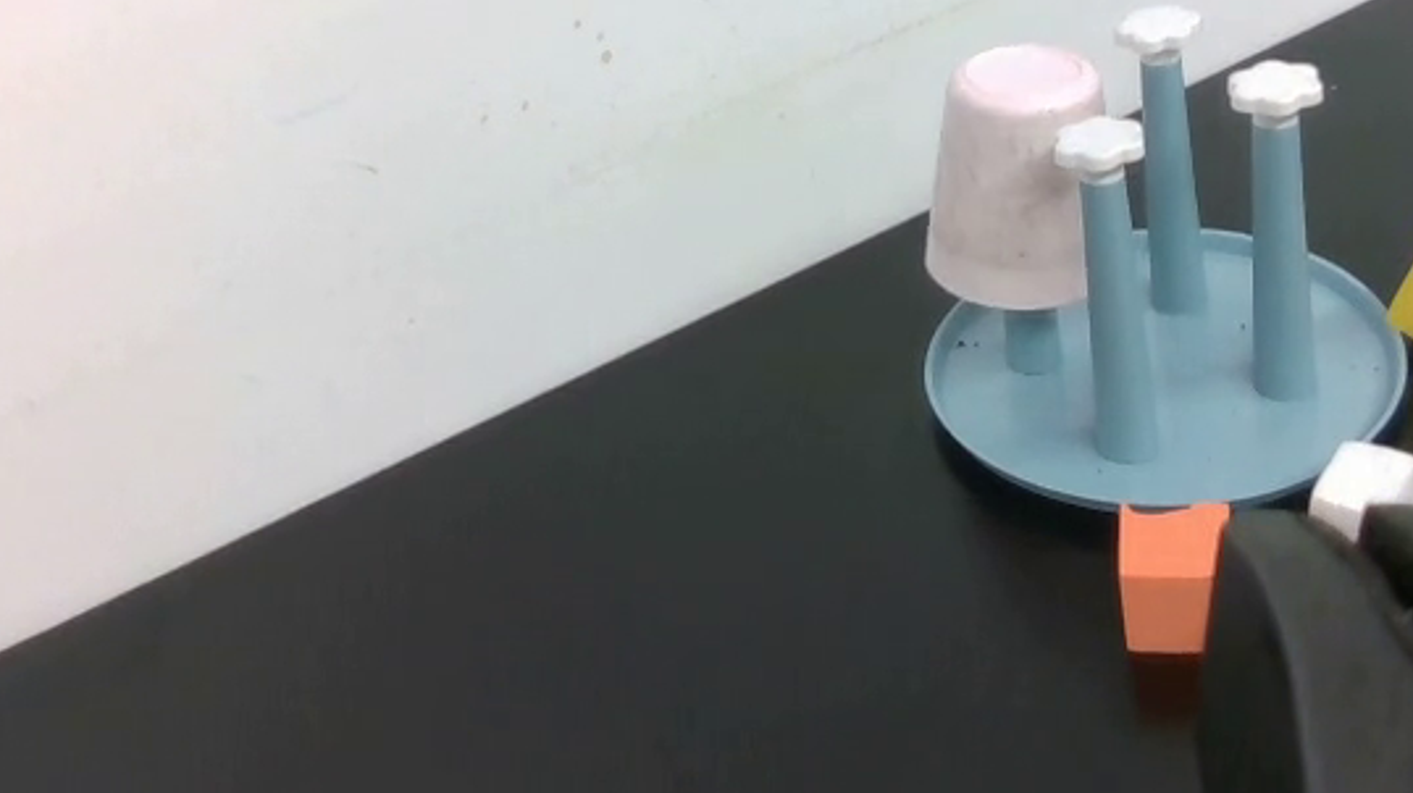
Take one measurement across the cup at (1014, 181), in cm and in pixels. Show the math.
True span ≈ 10.9 cm
Endpoints: (1002, 309), (1028, 45)
Span in the image = sqrt((1028 - 1002)^2 + (309 - 45)^2) = 265 px
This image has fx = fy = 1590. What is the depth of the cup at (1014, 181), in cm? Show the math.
Depth = focal length * true span / span in the image = 1590 * 10.9 / 265 = 65.4 cm
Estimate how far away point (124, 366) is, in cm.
64.9
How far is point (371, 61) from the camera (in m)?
0.658
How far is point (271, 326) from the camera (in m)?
0.678
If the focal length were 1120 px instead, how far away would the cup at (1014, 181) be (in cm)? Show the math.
Depth = focal length * true span / span in the image = 1120 * 10.9 / 265 = 46.1 cm
